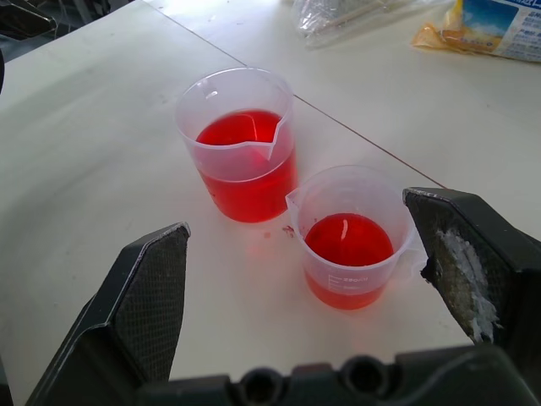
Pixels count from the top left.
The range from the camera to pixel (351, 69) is 40 cm.
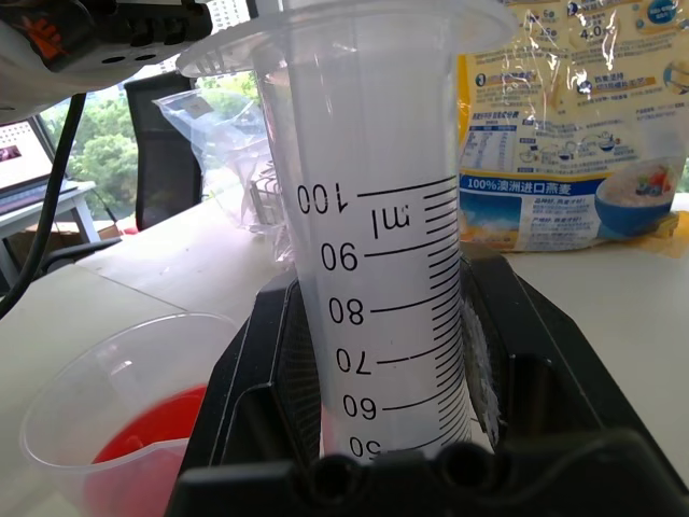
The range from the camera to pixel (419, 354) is 8 cm.
